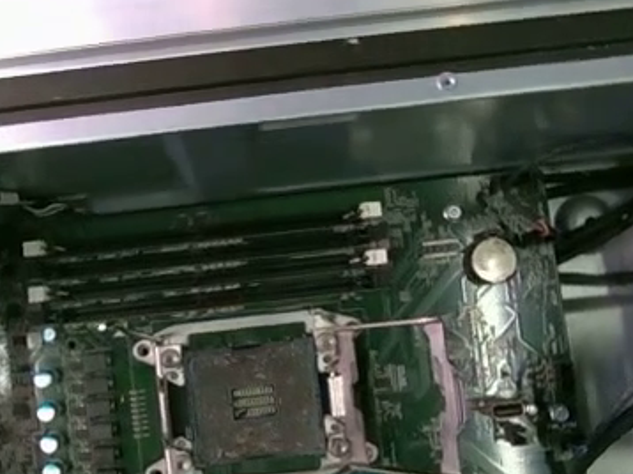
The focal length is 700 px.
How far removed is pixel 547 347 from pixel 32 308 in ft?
0.750

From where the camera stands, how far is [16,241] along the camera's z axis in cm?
30.8

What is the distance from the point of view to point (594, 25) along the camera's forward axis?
0.596 ft

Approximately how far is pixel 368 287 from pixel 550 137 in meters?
0.096

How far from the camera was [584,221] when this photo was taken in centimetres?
35.1

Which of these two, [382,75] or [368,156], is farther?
[368,156]

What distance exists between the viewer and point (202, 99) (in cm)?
17.2

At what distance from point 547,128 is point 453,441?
0.464 ft

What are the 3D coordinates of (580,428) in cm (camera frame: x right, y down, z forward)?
(11.7, 8.6, 32.2)

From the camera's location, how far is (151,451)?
30.2 centimetres

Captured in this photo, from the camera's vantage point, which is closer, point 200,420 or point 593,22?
point 593,22

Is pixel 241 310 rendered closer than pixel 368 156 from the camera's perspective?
No

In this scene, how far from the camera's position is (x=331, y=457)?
0.305 m

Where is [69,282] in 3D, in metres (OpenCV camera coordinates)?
(-0.111, 0.020, 0.305)

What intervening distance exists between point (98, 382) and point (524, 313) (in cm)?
19.3

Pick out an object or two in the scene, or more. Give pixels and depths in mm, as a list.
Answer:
- cpu cover (409, 393): 317 mm

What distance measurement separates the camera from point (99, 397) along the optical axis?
299 mm

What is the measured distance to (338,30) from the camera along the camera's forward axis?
35.2 centimetres
